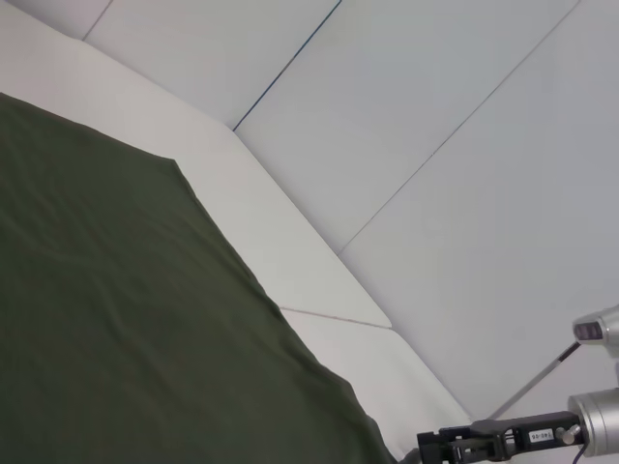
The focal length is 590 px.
Operator: What distance is there between the point at (327,422) and the point at (191,298) in centimeters? Digits only.
Robot: 16.7
Operator: Find the depth of the point at (327,422). Measure in centimeters. Digits only.
Robot: 53.1
Operator: What's the distance to the point at (175,341) from the camera position in centimeters? Digits only.
Robot: 47.1
Operator: is the point at (561,115) nearer to camera compared to the point at (191,298)
Write 1 for yes and 0 for no.
Robot: 0
Operator: Tell me if the point at (61,145) is nearer to the camera than 20 cm. Write 1 for yes and 0 for no.
Robot: 0
Operator: what is distance of the point at (478,259) to the camera
Measure in centimeters. Digits only.
Robot: 96.0
Operator: How much distance separates the camera from the point at (110,337) in centimeters? Digits only.
Robot: 41.6
